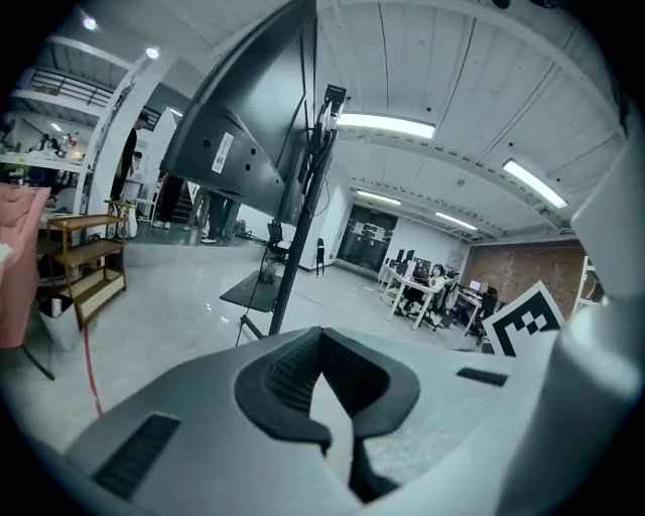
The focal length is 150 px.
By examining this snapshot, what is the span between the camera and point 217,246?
7.733 feet

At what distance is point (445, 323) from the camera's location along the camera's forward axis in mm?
2734

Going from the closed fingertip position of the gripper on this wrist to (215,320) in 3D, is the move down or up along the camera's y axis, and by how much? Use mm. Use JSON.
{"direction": "down", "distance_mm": 521}

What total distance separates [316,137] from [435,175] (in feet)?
10.594

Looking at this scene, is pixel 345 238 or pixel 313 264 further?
pixel 345 238

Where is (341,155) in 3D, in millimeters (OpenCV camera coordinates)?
(453, -2301, 3061)

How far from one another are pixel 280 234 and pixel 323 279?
1531mm

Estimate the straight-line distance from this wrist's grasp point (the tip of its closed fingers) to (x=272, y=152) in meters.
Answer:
0.424

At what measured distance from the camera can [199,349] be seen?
31.59 inches

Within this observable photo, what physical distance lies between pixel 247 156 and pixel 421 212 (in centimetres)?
532.1

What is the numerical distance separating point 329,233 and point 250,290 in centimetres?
367.1

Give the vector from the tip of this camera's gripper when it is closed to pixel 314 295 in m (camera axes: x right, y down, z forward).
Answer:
(-0.113, 0.602, 2.413)

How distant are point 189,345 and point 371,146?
11.083ft

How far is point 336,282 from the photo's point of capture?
373.2cm

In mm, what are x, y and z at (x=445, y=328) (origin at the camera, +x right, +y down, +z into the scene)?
(2838, 1618, 2707)

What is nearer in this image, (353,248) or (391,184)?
(391,184)

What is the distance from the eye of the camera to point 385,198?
3665 millimetres

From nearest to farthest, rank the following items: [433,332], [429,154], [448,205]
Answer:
[429,154]
[433,332]
[448,205]

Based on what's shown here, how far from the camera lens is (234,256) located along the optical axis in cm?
271.5

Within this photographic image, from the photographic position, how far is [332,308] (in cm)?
225.1

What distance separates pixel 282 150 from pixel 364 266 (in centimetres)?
538.7

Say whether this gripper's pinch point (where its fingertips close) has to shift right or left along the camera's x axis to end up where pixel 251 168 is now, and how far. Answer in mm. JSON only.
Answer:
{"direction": "left", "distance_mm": 135}

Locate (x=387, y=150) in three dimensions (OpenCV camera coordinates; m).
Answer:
(1.220, -1.963, 2.338)

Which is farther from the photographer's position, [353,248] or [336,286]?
[353,248]

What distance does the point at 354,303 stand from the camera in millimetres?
2714

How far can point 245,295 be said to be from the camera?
2.190ft

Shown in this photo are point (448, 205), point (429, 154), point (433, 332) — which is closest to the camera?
point (429, 154)
